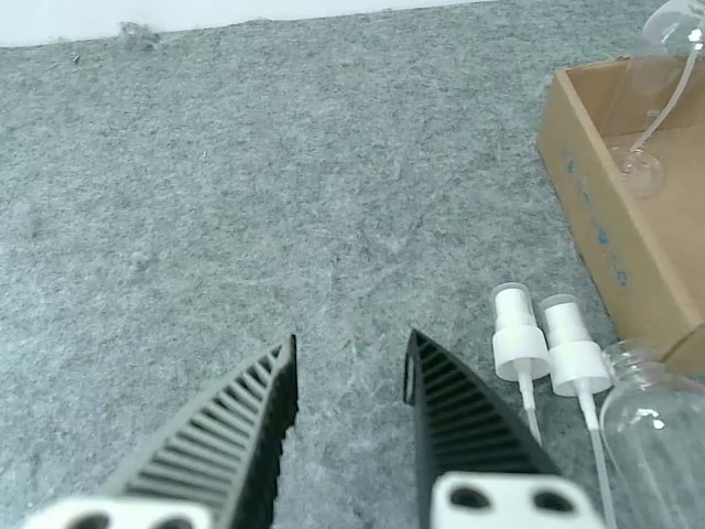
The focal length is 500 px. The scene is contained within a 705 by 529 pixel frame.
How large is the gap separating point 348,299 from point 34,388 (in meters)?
0.144

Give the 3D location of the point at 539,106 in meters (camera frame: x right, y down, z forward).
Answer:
(0.101, -0.087, 0.269)

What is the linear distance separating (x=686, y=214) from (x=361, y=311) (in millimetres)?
160

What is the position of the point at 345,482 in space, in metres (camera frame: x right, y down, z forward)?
(-0.002, 0.081, 0.189)

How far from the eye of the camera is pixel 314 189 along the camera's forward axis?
0.844 ft

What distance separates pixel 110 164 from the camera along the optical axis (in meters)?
0.280

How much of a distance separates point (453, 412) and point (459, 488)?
0.025 m

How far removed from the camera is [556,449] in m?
0.188

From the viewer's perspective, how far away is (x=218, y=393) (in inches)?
4.04

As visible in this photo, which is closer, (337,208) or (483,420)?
(483,420)

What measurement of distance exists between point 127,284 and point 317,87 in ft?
0.502

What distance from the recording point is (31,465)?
20.4 centimetres

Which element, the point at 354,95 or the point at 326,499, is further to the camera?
the point at 354,95

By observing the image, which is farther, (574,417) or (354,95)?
(354,95)

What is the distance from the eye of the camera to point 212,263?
0.243 m

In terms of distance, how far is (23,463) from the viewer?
0.205 metres

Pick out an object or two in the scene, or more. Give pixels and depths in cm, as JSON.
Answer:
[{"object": "fuzzy grey worktop", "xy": [221, 165], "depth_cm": 27.1}]

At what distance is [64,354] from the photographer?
0.226m
